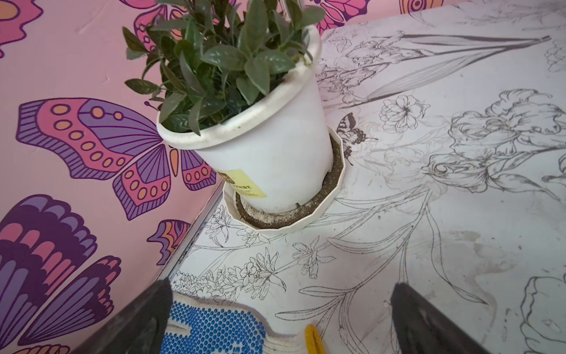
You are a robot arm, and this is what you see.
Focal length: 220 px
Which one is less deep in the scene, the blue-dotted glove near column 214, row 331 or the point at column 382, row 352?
The point at column 382, row 352
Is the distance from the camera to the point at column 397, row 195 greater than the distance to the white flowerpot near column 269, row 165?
Yes
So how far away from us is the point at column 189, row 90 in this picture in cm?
15.4 cm
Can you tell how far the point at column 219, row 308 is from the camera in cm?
22.9 cm
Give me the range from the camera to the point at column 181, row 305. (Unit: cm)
25.5 cm
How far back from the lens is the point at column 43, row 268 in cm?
23.9 cm
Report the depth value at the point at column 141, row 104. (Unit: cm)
29.0 cm
